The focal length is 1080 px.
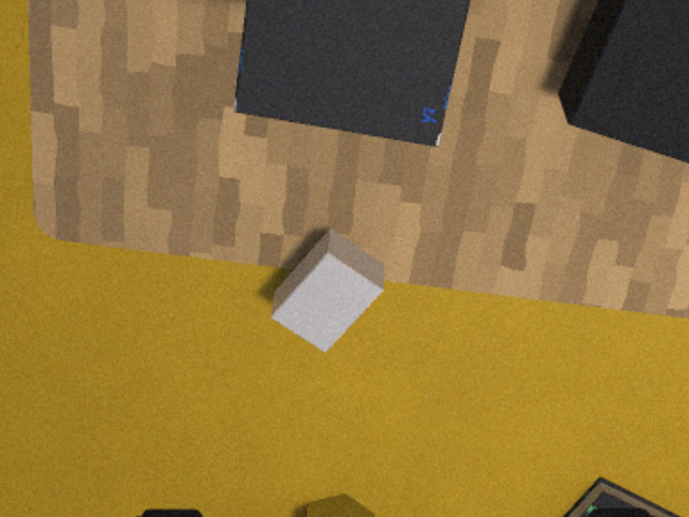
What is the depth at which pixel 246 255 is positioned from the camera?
44.2 centimetres

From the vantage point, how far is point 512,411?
47.7cm

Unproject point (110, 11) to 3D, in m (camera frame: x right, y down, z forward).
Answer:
(-0.084, -0.089, 0.393)

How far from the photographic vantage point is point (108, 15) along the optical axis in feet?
1.293

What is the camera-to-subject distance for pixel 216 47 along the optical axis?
15.67 inches

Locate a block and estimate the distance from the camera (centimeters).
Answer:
(327,291), 42.5 centimeters

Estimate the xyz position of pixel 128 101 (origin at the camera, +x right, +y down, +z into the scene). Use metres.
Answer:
(-0.081, -0.059, 0.411)

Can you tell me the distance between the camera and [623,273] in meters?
0.438

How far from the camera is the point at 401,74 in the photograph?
29.7 cm

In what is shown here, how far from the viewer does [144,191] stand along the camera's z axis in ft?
1.409

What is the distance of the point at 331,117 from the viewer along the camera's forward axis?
305 mm

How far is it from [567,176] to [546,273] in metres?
0.044
